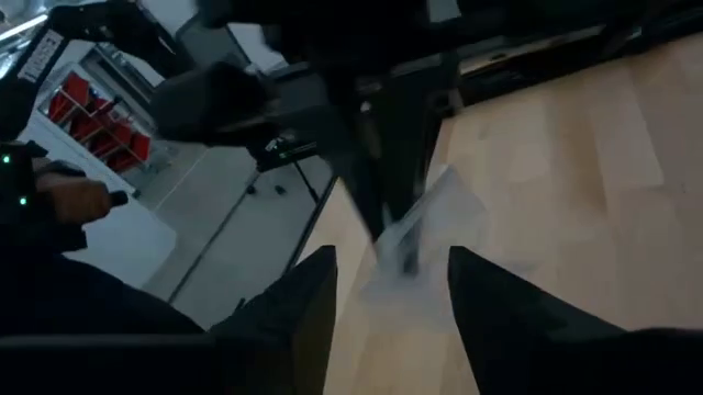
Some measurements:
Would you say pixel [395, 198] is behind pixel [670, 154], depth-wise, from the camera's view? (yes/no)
No
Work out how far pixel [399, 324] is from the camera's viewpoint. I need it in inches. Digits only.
13.7
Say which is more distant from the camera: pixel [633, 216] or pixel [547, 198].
pixel [547, 198]
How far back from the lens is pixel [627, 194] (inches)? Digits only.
12.3
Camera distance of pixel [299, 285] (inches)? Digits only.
3.0
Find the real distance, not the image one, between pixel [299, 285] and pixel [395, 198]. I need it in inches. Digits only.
2.9
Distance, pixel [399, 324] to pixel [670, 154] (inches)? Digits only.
11.5
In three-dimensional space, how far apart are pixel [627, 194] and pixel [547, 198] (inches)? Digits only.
2.6
